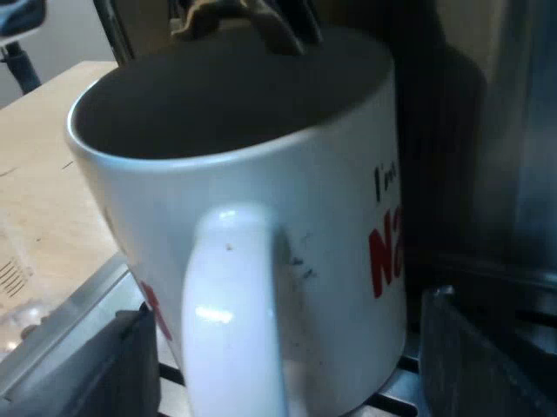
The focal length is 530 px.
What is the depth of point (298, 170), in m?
0.107
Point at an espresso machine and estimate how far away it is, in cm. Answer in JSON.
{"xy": [476, 61], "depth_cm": 14.8}
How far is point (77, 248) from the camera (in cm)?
35.0
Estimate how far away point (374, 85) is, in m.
0.120
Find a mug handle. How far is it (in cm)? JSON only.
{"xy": [232, 364], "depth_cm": 8.8}
